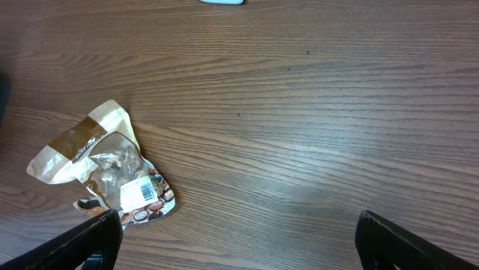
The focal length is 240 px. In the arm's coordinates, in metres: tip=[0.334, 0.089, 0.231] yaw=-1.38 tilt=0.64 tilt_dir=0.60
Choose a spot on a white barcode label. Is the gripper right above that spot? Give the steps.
White barcode label: pixel (138, 195)
Where the gripper would land: (289, 187)
Offset right in the picture: about -0.211 m
Offset up in the picture: about -0.014 m
Picture right, in the arm's axes = (cos(yaw), sin(yaw)) = (cos(-1.38), sin(-1.38)) = (0.190, -0.982)
Picture up, in the arm's axes = (-sin(yaw), cos(yaw)) = (0.982, 0.190)
Move = offset right * picture right + offset up * picture up = -0.211 * (0.190, -0.982) + (-0.014) * (0.982, 0.190) = (-0.054, 0.205) m
Target = tip + move = (0.334, 0.089) + (-0.054, 0.205) = (0.280, 0.294) m
Distance to move = sqrt((-0.054)^2 + 0.205^2) = 0.212 m
Lined up (within 0.02 m)? 0.212 >= 0.02, so no
